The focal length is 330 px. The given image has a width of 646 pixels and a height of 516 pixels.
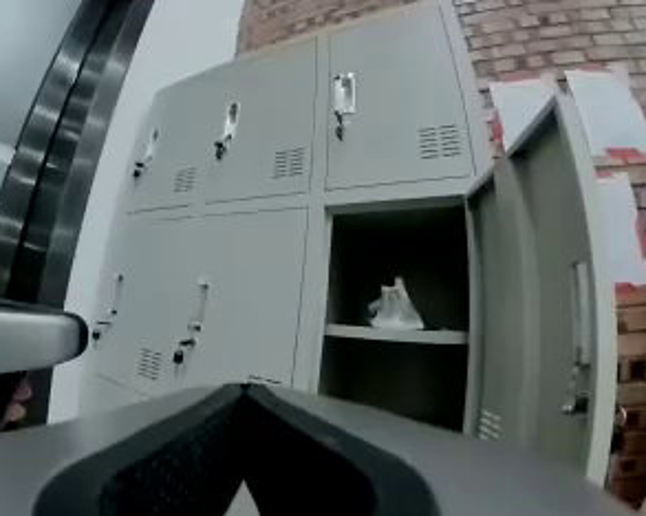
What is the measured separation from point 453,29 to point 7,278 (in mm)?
1273

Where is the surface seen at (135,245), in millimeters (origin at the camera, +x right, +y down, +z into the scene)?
(-480, -25, 771)

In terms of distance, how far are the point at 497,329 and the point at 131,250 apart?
81.3 cm

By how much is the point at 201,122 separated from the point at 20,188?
582 millimetres

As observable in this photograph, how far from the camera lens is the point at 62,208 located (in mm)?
671

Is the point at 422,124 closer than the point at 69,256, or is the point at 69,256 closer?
the point at 422,124

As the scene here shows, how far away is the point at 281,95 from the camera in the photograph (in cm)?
71.2

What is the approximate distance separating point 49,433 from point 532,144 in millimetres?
457

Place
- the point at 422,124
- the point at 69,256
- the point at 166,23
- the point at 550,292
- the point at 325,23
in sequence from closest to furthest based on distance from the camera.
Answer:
the point at 550,292
the point at 422,124
the point at 69,256
the point at 166,23
the point at 325,23

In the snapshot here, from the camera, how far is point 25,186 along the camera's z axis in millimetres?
719

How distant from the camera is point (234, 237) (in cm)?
66.7

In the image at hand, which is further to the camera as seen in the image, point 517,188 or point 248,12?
point 248,12

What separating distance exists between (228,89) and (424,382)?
2.981 ft

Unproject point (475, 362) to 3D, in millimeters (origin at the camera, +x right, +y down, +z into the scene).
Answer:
(221, 151, 469)

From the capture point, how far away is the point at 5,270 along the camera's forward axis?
26.43 inches

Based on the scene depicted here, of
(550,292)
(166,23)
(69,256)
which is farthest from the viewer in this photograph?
(166,23)

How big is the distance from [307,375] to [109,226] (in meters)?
0.694

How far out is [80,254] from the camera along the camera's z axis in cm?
73.2

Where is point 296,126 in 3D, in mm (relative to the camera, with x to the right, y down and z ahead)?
(-51, -279, 676)

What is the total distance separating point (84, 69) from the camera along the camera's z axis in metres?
0.816

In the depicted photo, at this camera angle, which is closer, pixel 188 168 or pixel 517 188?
pixel 517 188

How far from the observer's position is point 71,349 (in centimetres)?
13.3

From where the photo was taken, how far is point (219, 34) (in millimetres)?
1286
